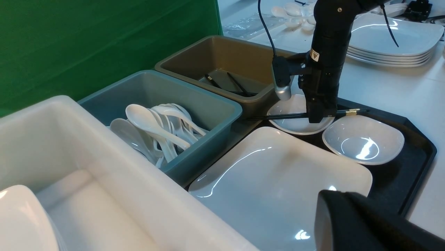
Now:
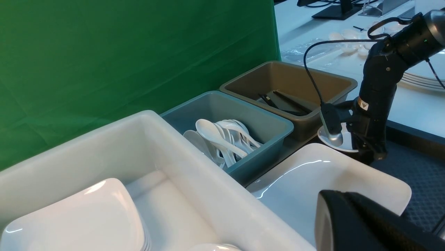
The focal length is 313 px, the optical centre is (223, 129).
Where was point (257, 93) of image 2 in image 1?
[198, 73]
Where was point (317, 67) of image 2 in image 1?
[261, 43]
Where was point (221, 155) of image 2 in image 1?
[159, 147]
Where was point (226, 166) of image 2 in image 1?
[165, 160]
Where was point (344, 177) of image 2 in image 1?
[299, 163]
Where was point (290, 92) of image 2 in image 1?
[234, 70]
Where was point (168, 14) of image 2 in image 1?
out of view
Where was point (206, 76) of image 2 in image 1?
[137, 52]
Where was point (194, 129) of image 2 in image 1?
[124, 117]
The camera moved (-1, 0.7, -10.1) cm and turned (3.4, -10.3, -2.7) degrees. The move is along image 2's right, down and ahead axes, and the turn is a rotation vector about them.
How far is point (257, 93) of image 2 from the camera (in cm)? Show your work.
Match in image 1: (198, 73)
Lens distortion: small
Corrected for the turn = (198, 73) rotated by (-3.4, 10.3, 2.7) degrees = (257, 92)
Disparity in y = 92 - 93 = -1 px, too small to triangulate
Depth ~ 96.9 cm
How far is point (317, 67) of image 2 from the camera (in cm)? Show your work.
Match in image 1: (261, 43)
Lens distortion: small
Corrected for the turn = (261, 43) rotated by (-3.4, 10.3, 2.7) degrees = (323, 63)
Disparity in x = 323 - 317 = 6 px, too small to triangulate
Depth ~ 109.3 cm
